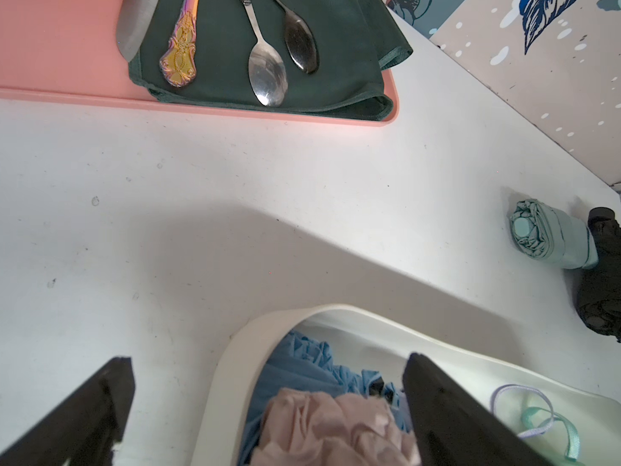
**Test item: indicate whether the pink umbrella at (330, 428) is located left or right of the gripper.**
Right

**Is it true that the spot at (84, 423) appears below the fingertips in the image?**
Yes

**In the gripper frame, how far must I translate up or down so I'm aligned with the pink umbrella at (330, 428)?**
Down 2.3 centimetres

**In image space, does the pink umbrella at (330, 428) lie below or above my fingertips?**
Below

